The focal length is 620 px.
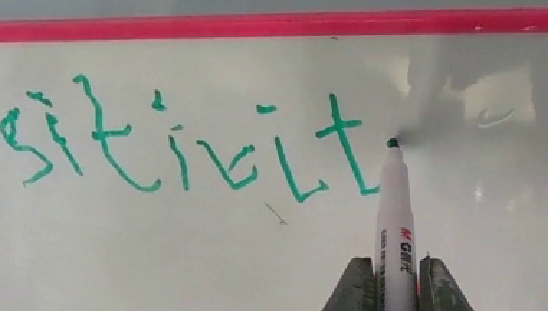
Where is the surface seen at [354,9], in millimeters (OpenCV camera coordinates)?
(57, -101, 436)

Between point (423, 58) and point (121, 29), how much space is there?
0.293 ft

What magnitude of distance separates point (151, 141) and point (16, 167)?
5.7 cm

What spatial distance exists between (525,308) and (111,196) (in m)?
0.155

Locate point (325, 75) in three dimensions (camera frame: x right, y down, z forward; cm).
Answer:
(1.6, -2.3, 18.4)

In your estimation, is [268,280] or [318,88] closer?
[318,88]

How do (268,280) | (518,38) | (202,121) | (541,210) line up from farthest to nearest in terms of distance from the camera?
(268,280), (202,121), (541,210), (518,38)

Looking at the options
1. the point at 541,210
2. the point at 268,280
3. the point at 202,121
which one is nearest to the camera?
the point at 541,210

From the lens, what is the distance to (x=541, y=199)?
184mm

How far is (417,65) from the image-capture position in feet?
0.570

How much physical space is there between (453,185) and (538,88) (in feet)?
0.137

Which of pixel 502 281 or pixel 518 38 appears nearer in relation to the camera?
pixel 518 38

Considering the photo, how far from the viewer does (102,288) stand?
0.884 feet

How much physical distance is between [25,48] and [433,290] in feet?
0.511

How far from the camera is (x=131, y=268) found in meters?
0.257

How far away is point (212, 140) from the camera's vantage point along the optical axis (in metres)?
0.210

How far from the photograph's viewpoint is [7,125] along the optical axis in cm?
23.2

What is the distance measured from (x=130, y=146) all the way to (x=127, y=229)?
1.55 inches

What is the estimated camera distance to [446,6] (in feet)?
1.356

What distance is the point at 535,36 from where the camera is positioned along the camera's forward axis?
0.159 metres

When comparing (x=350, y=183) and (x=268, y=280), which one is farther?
(x=268, y=280)

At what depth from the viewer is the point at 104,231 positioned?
0.249 m

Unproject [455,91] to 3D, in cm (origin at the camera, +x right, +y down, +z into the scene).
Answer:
(5.2, -1.9, 17.4)
